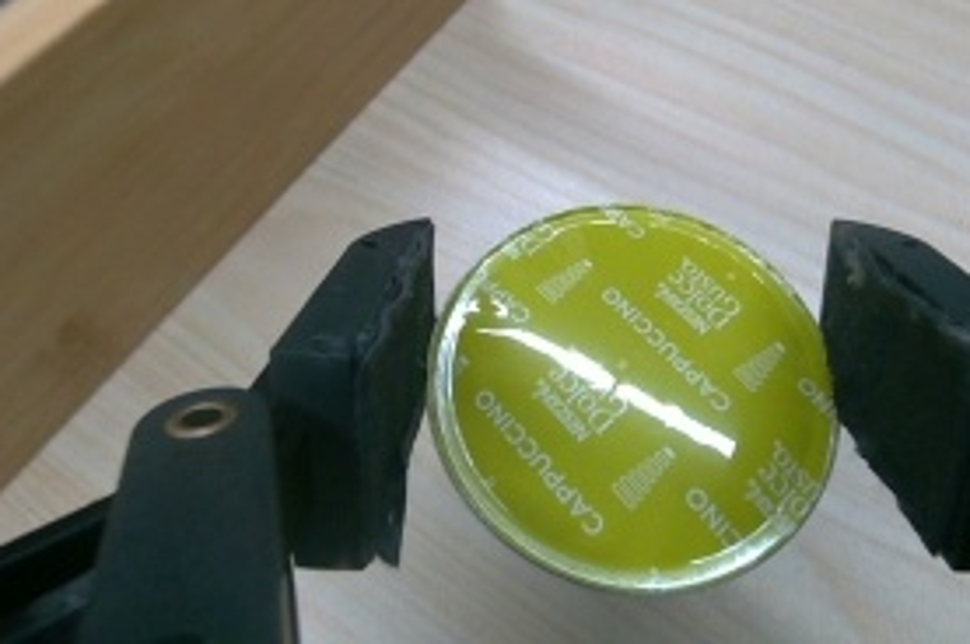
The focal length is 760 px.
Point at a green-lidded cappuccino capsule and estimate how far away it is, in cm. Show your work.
Position in the image: (632, 418)
Opposite edges: (432, 399), (831, 399)
Size in the image = 831 - 432 = 399 px
Physical size ~ 4.4 cm
Depth = focal length * physical size / size in the image = 760 * 4.4 / 399 = 8.4 cm
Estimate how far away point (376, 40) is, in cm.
19.4
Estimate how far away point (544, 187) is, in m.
0.194
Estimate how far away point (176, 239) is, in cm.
16.4
